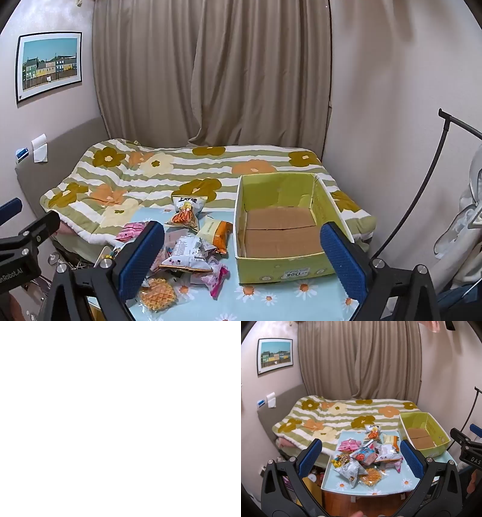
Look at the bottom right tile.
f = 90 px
(1) Which would the camera see as farther away: the worktop seen at [391, 485] or the point at [298, 380]?
Solution: the point at [298, 380]
(2) Which sits in front relative to the camera, the point at [399, 347] or the point at [320, 367]?
Solution: the point at [399, 347]
(3) How far off is the point at [410, 357] from whoever took this picture?
Solution: about 1.22 m
(4) Give the 3D distance separating the point at [399, 347] and the worktop seen at [391, 485].
Solution: about 1.71 m
(5) distance camera the point at [323, 345]
Solution: about 1.20 m
(6) Camera distance of the point at [381, 350]?
Solution: about 1.24 m
(7) Give me the depth of the point at [401, 415].
Solution: about 0.58 m
